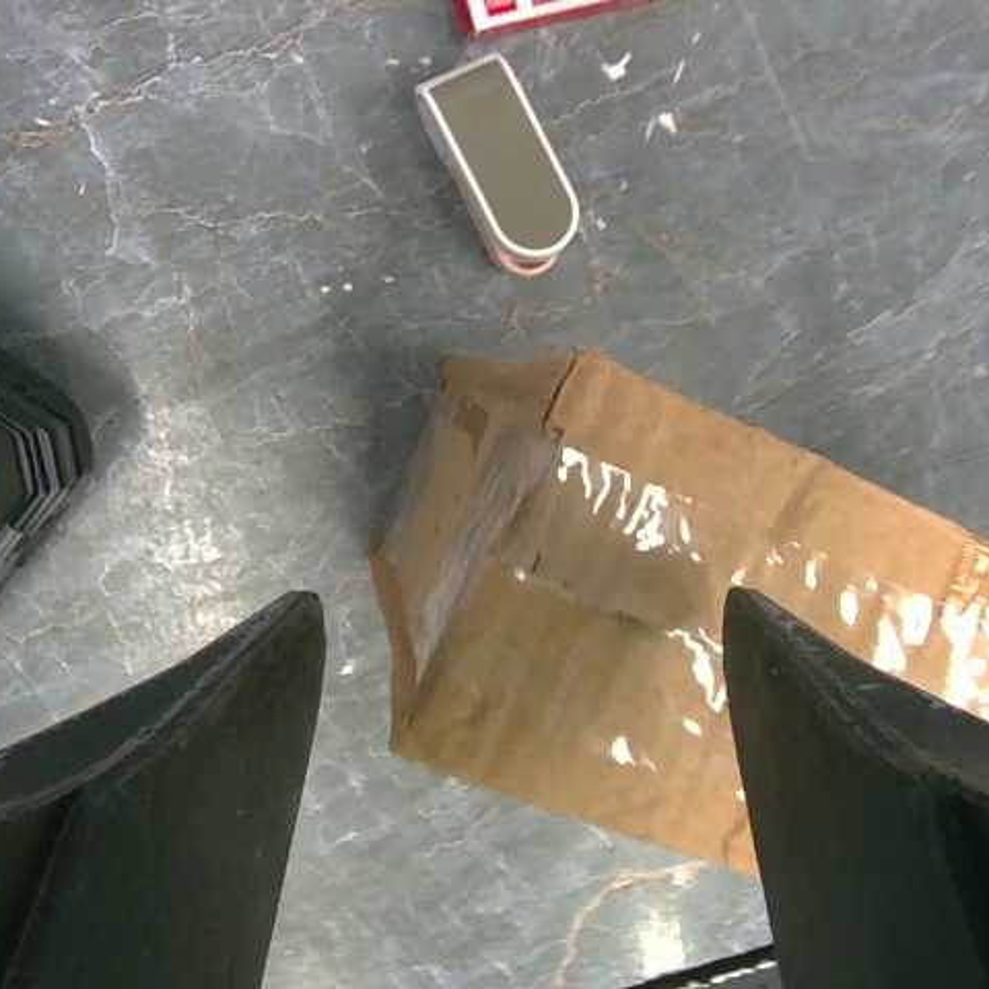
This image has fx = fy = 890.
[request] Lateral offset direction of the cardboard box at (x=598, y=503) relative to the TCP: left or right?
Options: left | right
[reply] right
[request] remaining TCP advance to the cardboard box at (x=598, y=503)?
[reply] 1.4cm.
